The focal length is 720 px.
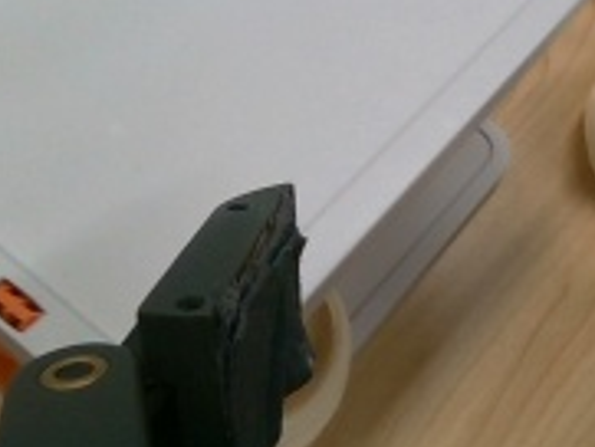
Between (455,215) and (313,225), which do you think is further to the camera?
(455,215)

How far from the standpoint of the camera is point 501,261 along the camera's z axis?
0.334 m

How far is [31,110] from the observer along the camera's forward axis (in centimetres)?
14.0

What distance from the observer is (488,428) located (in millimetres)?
294

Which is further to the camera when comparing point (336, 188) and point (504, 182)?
point (504, 182)

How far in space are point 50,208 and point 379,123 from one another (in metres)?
0.064

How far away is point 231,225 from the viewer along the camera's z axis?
0.307ft

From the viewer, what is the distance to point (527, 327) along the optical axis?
0.319 meters

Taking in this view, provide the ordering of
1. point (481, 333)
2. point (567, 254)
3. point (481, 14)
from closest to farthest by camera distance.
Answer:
point (481, 14) → point (481, 333) → point (567, 254)

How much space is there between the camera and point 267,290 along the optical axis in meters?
0.088

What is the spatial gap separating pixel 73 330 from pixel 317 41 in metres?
0.079

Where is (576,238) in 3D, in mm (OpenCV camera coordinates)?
(142, 8, 345)

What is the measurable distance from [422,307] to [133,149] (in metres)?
0.207

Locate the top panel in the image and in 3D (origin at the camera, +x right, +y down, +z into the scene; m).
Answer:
(129, 34), at (-0.033, -0.038, 0.152)

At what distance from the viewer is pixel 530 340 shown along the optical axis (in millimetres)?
316

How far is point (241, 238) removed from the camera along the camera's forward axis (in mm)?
89

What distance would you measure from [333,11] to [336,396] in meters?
0.134

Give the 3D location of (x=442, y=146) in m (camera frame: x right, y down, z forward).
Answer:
(0.030, -0.016, 0.145)
